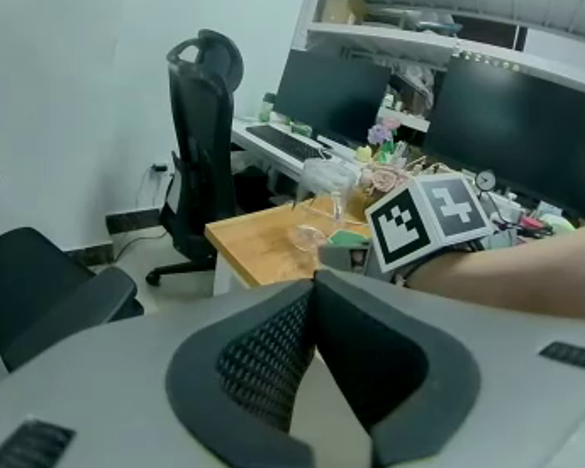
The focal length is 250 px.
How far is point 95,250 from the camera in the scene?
3.783ft

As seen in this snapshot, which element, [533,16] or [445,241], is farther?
[533,16]

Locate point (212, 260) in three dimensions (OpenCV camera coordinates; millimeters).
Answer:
(-381, 135, 1256)

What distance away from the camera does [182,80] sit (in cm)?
71.3

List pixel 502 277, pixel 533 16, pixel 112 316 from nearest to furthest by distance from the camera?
pixel 502 277
pixel 112 316
pixel 533 16

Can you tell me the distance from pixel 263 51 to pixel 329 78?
1.959ft

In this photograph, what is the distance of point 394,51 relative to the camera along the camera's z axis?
51.42 inches

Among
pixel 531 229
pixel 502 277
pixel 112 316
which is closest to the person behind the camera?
pixel 502 277

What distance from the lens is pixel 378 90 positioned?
888 millimetres

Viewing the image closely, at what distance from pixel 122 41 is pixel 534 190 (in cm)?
163.7

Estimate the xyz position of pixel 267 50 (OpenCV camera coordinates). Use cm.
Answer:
(-17.9, -111.1, 129.0)

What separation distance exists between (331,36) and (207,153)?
1350 millimetres

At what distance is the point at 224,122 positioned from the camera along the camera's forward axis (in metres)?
0.60

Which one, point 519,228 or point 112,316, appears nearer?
point 112,316

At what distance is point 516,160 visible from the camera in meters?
0.61

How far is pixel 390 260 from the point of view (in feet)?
0.72

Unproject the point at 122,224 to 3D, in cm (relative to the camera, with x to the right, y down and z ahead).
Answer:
(-97.3, -0.4, 137.3)

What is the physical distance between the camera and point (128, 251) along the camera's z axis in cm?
132.7

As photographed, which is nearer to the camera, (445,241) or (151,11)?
(445,241)

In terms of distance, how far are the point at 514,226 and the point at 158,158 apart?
5.100 ft

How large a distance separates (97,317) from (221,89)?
525 millimetres

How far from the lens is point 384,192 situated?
637mm

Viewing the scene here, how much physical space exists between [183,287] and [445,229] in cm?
130.5
